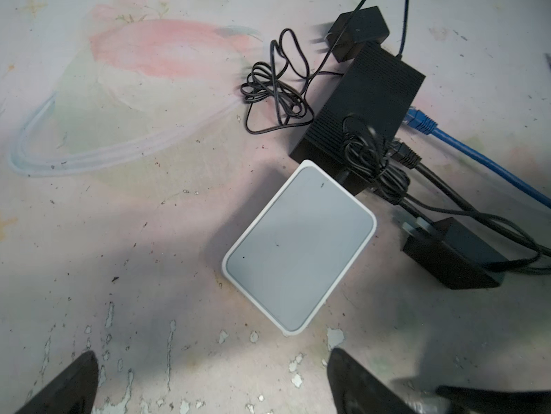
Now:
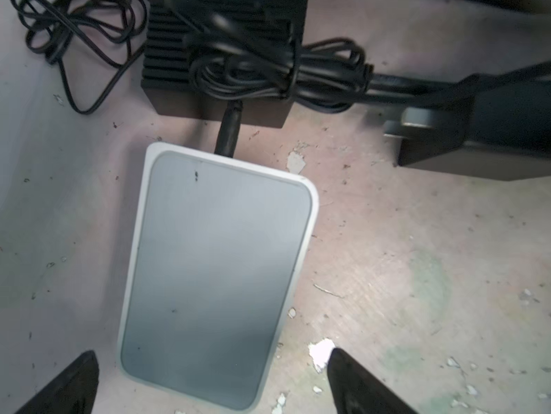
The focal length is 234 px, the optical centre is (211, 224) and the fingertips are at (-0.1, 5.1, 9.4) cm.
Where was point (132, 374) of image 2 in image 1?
[229, 272]
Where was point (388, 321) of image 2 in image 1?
[379, 337]
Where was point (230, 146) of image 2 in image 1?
[338, 184]
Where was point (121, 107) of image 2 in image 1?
[270, 142]
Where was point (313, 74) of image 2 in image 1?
[390, 174]
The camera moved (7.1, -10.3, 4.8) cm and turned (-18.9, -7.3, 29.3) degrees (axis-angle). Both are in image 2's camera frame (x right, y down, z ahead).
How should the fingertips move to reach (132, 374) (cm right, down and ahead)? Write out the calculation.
In image 1: (229, 272)
Lens distortion: small
Without the rotation = (229, 272) rotated by (18.9, 7.3, -29.3) degrees = (260, 175)
Parallax in y = 175 - 374 = -199 px
Pixels from centre = 175 - 224 = -49 px
Depth = (focal length · move down - pixels from centre · move ahead) / parallax = (234 · (-10.3) - (-49) · 4.8) / (-199) = (-2410.2 - (-235.2)) / (-199) = -2175 / (-199) = 10.9 cm
Right of the camera ≈ -3.7 cm
Down from the camera ≈ 6.4 cm
From the fingertips = (right, down, depth) - fingertips = (-3.7, 6.4, 10.9) - (-0.1, 5.1, 9.4) = (-3.6, 1.3, 1.5) cm
Between the fingers? no
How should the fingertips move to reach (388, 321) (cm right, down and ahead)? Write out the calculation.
In image 1: (379, 337)
Lens distortion: small
Without the rotation = (379, 337) rotated by (18.9, 7.3, -29.3) degrees = (438, 155)
Parallax in y = 155 - 321 = -166 px
Pixels from centre = 155 - 224 = -69 px
Depth = (focal length · move down - pixels from centre · move ahead) / parallax = (234 · (-10.3) - (-69) · 4.8) / (-166) = (-2410.2 - (-331.2)) / (-166) = -2079 / (-166) = 12.5 cm
Right of the camera ≈ 9.5 cm
Down from the camera ≈ 4.8 cm
From the fingertips = (right, down, depth) - fingertips = (9.5, 4.8, 12.5) - (-0.1, 5.1, 9.4) = (9.6, -0.3, 3.1) cm
Between the fingers? no
